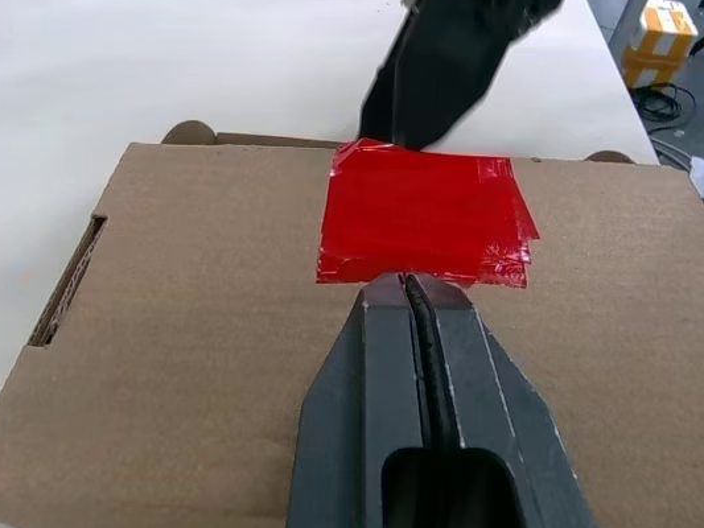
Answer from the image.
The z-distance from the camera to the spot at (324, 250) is 12 centimeters.
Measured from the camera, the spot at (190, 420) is 9 centimeters away.
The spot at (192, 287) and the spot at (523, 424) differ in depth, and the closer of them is the spot at (523, 424).
